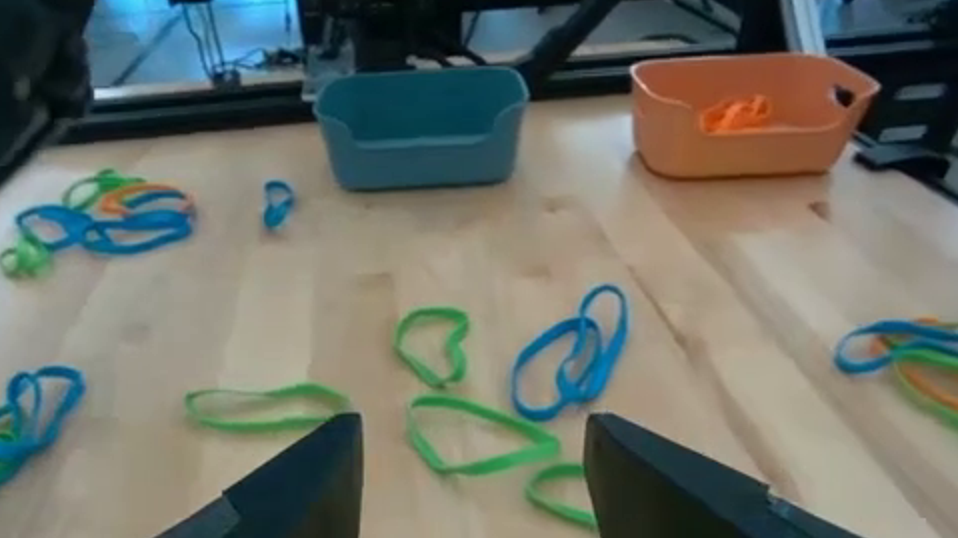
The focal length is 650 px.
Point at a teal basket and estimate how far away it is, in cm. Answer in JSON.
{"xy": [429, 103], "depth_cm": 52.9}
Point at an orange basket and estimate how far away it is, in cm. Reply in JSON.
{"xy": [807, 93], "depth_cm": 49.8}
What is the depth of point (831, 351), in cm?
31.7
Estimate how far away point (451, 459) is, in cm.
27.8
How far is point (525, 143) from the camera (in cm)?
54.4
